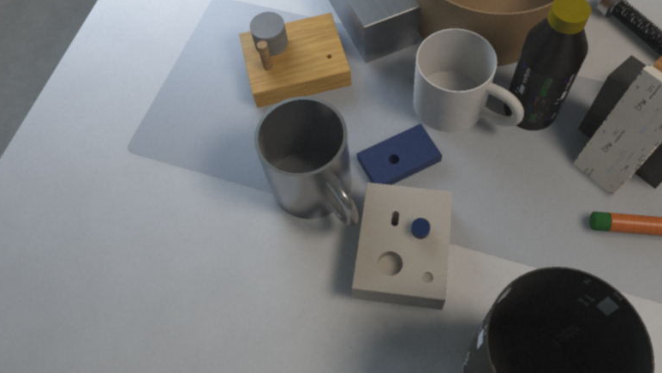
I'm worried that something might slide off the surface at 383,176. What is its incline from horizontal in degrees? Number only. 0
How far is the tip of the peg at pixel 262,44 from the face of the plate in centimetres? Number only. 3
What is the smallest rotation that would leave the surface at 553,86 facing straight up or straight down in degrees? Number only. 90
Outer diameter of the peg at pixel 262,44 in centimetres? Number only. 1
